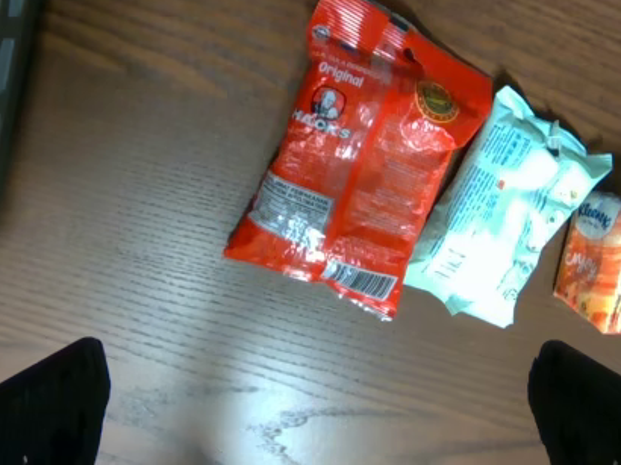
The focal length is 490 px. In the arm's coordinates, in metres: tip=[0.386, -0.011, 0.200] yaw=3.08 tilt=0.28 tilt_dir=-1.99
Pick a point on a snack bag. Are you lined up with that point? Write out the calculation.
Snack bag: at (394, 100)
Going straight down, the gripper lands at: (280, 192)
Error right in the picture ≈ 0.060 m
Error up in the picture ≈ 0.049 m
Picture right, in the arm's axes = (cos(yaw), sin(yaw)) = (cos(3.08), sin(3.08)) = (-0.998, 0.062)
Picture up, in the arm's axes = (-sin(yaw), cos(yaw)) = (-0.062, -0.998)
Move = error right × picture right + error up × picture up = 0.060 × (-0.998, 0.062) + 0.049 × (-0.062, -0.998) = (-0.063, -0.045) m
Goal = tip + move = (0.386, -0.011) + (-0.063, -0.045) = (0.323, -0.056) m
Length of the move = √((-0.063)² + (-0.045)²) = 0.077 m
Lined up (within 0.02 m)? 0.077 ≥ 0.02, so no
